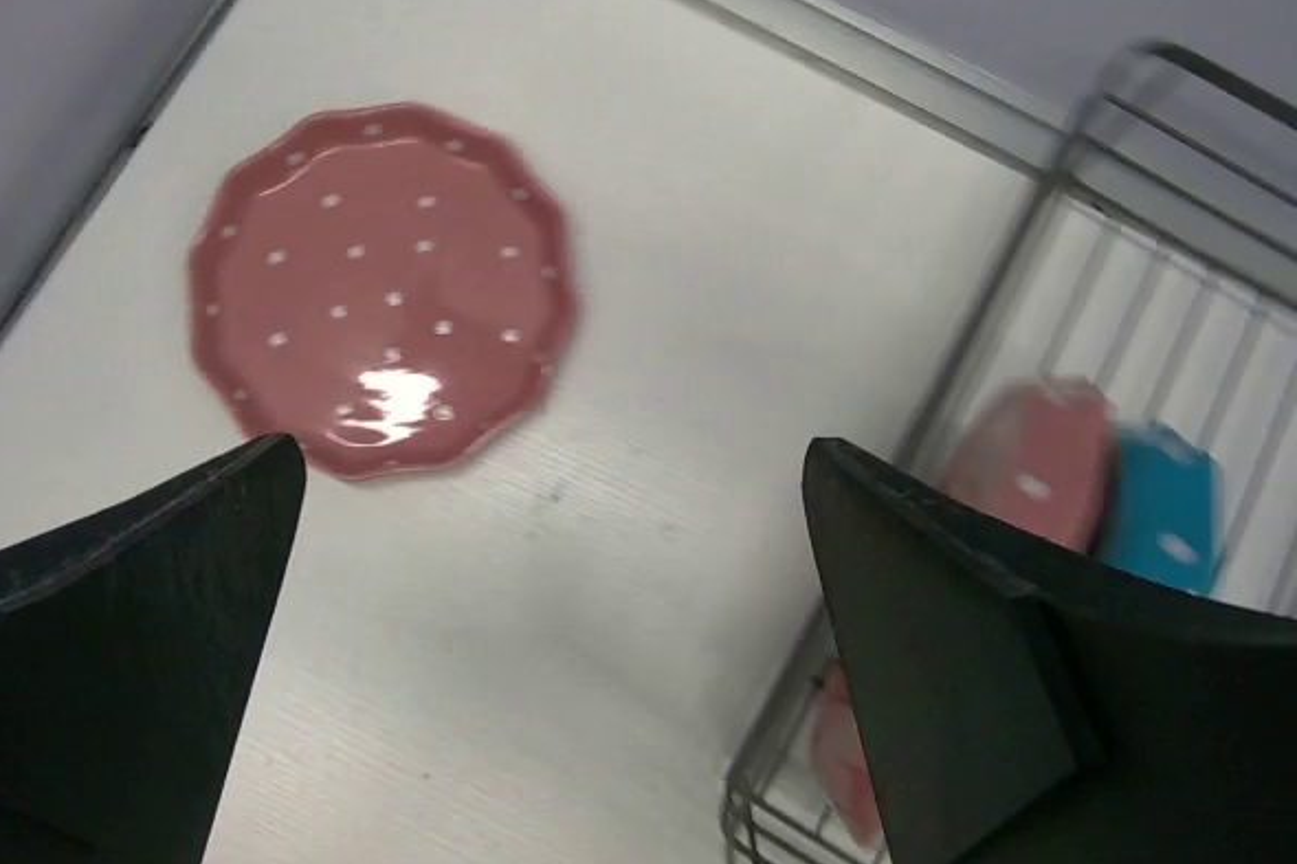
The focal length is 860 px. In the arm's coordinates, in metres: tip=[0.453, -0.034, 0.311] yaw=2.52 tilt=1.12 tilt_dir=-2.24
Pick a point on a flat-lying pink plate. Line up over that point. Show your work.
Flat-lying pink plate: at (381, 291)
Spot straight below the gripper: (520, 524)
Offset right in the image ≈ -0.074 m
Offset up in the image ≈ 0.118 m
Image right, in the arm's axes = (cos(yaw), sin(yaw)) = (cos(2.52), sin(2.52)) = (-0.813, 0.582)
Image up, in the arm's axes = (-sin(yaw), cos(yaw)) = (-0.582, -0.813)
Move = offset right * image right + offset up * image up = -0.074 * (-0.813, 0.582) + 0.118 * (-0.582, -0.813) = (-0.009, -0.139) m
New position = tip + move = (0.453, -0.034) + (-0.009, -0.139) = (0.444, -0.173) m
Length of the move = sqrt((-0.009)^2 + (-0.139)^2) = 0.139 m
Lined up already (within 0.02 m)? 0.139 >= 0.02, so no
